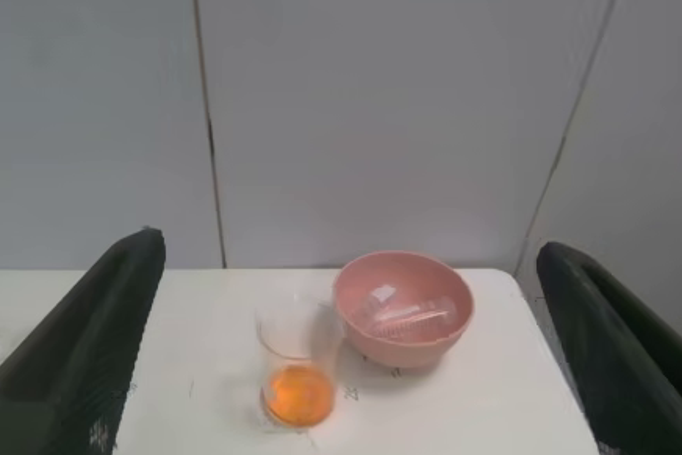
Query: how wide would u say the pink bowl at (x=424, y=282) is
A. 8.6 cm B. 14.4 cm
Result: B. 14.4 cm
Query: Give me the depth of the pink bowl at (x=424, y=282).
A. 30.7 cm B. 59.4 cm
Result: B. 59.4 cm
